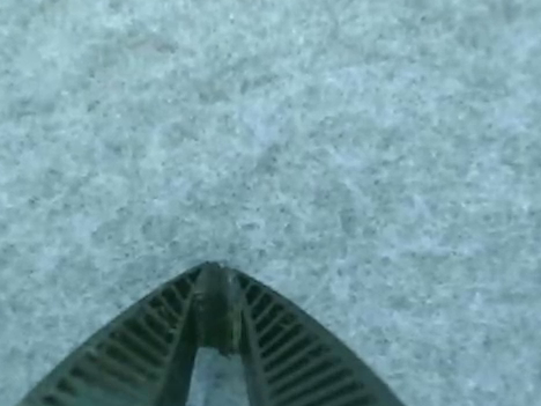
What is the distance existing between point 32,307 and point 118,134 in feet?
0.155

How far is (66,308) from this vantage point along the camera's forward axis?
12.8cm

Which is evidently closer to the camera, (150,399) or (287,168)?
(150,399)

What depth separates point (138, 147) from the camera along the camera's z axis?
131 mm

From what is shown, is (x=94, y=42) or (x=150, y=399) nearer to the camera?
(x=150, y=399)

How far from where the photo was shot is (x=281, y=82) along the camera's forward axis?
133 millimetres

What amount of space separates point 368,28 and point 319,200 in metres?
0.047

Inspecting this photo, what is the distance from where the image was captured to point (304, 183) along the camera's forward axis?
0.130 meters

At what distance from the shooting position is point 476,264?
0.128 metres

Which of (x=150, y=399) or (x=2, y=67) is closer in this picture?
(x=150, y=399)

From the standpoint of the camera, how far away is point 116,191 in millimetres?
130

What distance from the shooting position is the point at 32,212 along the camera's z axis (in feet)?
0.426

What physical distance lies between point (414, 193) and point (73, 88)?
9.1 centimetres

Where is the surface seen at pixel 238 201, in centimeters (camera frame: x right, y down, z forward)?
(-0.8, 0.0, 12.9)

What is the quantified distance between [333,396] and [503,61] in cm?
9.5

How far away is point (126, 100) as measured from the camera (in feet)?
0.435

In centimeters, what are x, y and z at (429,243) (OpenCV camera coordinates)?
(3.9, 1.0, 12.9)

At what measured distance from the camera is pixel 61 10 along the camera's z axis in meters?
0.135

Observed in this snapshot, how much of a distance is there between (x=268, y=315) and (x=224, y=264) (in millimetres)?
24

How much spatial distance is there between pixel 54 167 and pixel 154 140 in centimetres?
2.6

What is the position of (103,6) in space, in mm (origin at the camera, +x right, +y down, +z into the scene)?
(-44, -52, 135)
